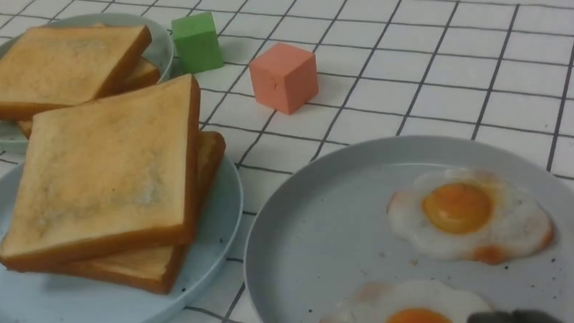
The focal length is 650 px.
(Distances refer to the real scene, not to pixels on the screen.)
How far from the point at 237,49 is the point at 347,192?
21.2 cm

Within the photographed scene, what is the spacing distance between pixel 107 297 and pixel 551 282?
0.249m

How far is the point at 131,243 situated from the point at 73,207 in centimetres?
4.6

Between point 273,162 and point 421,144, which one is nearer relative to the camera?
point 421,144

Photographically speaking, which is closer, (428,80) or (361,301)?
(361,301)

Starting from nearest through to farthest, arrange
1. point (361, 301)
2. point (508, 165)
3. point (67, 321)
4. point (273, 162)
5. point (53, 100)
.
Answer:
point (361, 301) < point (67, 321) < point (508, 165) < point (273, 162) < point (53, 100)

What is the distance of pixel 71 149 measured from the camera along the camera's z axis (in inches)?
16.37

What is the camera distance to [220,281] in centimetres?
38.2

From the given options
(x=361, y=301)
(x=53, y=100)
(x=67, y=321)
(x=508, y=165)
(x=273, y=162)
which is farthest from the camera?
(x=53, y=100)

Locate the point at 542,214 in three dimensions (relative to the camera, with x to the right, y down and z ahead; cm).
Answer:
(14.3, 3.0, 37.9)

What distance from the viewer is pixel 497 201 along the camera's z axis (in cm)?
39.1

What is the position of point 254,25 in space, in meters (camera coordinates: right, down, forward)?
(-0.030, -0.123, 0.605)

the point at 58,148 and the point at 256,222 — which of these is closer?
the point at 256,222

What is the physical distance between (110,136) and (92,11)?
30.7 cm

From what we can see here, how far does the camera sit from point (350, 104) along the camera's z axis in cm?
49.8

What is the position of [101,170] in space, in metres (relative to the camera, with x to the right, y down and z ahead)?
(-0.114, 0.005, 0.398)

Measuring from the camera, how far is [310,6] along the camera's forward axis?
2.028 ft

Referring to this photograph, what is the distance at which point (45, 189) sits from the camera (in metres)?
0.402

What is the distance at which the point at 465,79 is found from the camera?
0.501m

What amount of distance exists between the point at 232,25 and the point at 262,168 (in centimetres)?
20.5

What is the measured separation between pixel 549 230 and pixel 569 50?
0.194 meters

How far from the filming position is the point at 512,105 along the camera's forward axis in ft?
1.547

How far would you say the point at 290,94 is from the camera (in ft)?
1.605
